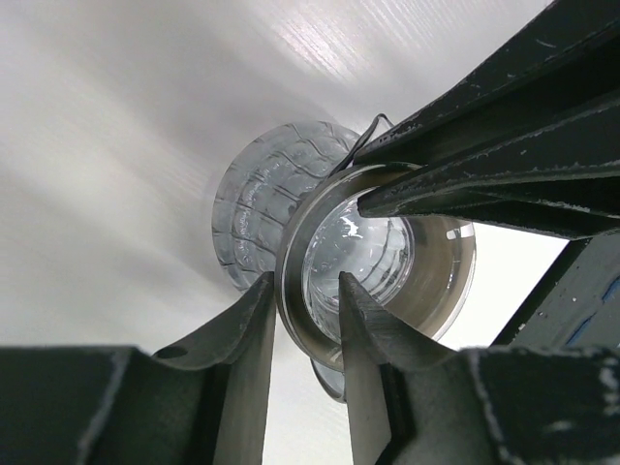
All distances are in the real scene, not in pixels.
point <259, 55> / point <279, 22> distance	2.0 cm
range point <202, 205> to point <526, 43>	16.4 cm
point <279, 22> camera distance	19.9 cm
range to point <202, 205>	20.9 cm
shallower of point <505, 241> and point <526, 43>	Point <526, 43>
point <459, 180> distance to camera	11.5 cm
estimated depth of point <259, 55>	19.9 cm
